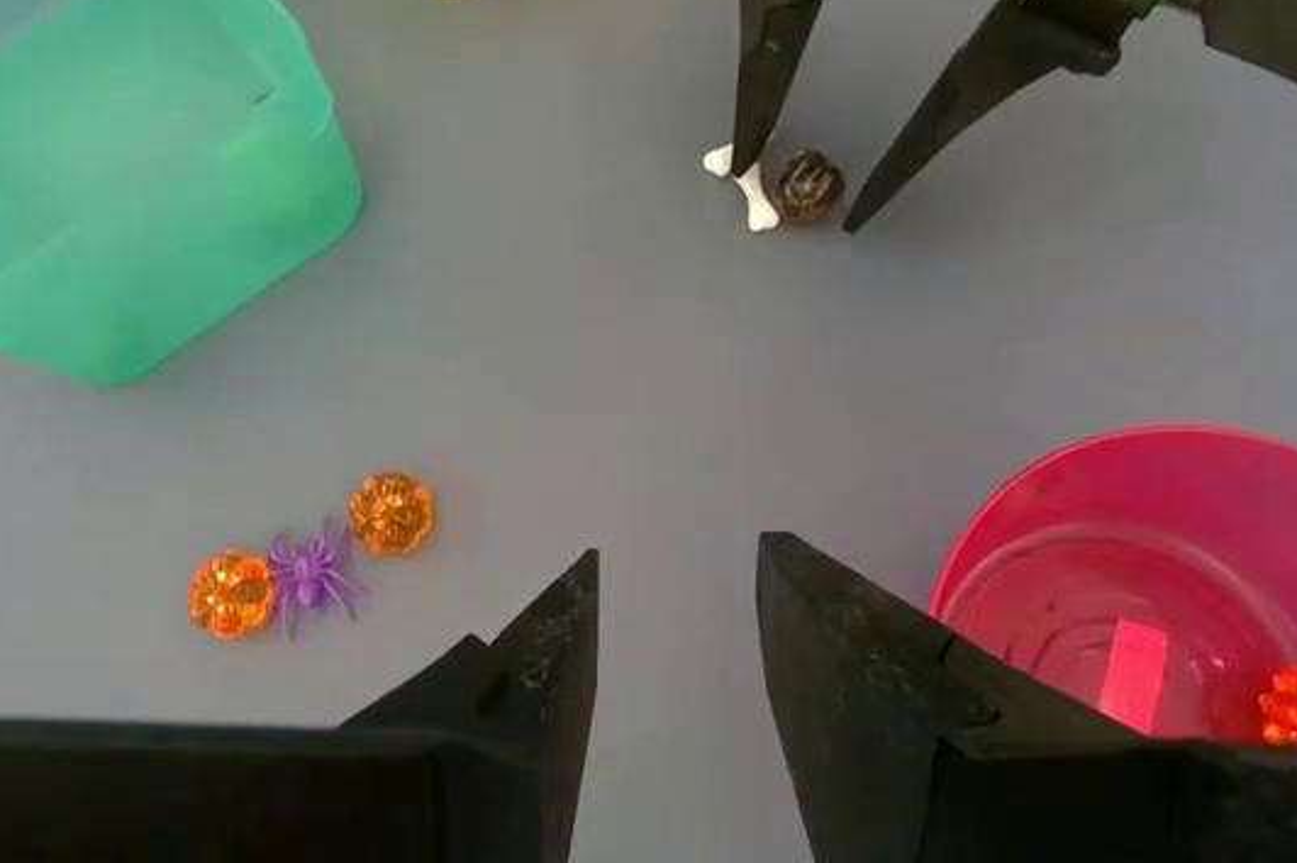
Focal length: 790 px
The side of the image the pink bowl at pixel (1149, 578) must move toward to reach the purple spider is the left.
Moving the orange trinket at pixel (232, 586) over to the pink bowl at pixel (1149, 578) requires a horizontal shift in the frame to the right.
